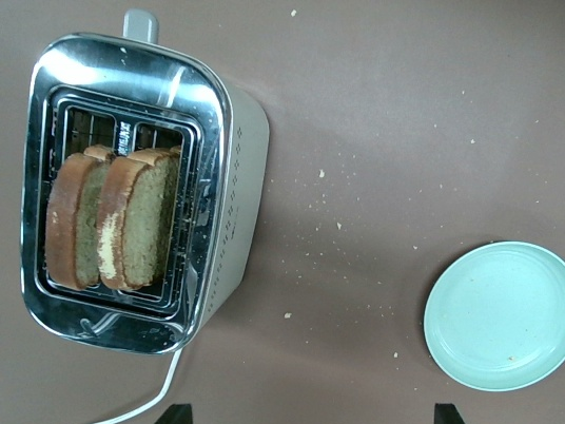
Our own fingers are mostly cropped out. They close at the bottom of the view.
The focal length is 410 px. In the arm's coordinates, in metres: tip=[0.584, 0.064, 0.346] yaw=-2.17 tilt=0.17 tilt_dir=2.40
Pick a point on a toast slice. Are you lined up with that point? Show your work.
Toast slice: pixel (76, 190)
Spot straight below the gripper: (338, 235)
Error right in the picture ~ -0.168 m
Error up in the picture ~ 0.080 m
Picture right, in the arm's axes = (cos(yaw), sin(yaw)) = (cos(-2.17), sin(-2.17)) = (-0.564, -0.826)
Picture up, in the arm's axes = (-sin(yaw), cos(yaw)) = (0.826, -0.564)
Move = error right * picture right + error up * picture up = -0.168 * (-0.564, -0.826) + 0.080 * (0.826, -0.564) = (0.161, 0.094) m
Target = tip + move = (0.584, 0.064) + (0.161, 0.094) = (0.745, 0.158) m
Distance to move = sqrt(0.161**2 + 0.094**2) = 0.186 m
Lined up (within 0.02 m)? 0.186 >= 0.02, so no
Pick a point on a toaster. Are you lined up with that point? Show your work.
Toaster: pixel (124, 94)
Spot straight below the gripper: (338, 235)
Error right in the picture ~ -0.149 m
Error up in the picture ~ 0.145 m
Picture right, in the arm's axes = (cos(yaw), sin(yaw)) = (cos(-2.17), sin(-2.17)) = (-0.564, -0.826)
Picture up, in the arm's axes = (-sin(yaw), cos(yaw)) = (0.826, -0.564)
Move = error right * picture right + error up * picture up = -0.149 * (-0.564, -0.826) + 0.145 * (0.826, -0.564) = (0.204, 0.041) m
Target = tip + move = (0.584, 0.064) + (0.204, 0.041) = (0.788, 0.105) m
Distance to move = sqrt(0.204**2 + 0.041**2) = 0.208 m
Lined up (within 0.02 m)? 0.208 >= 0.02, so no
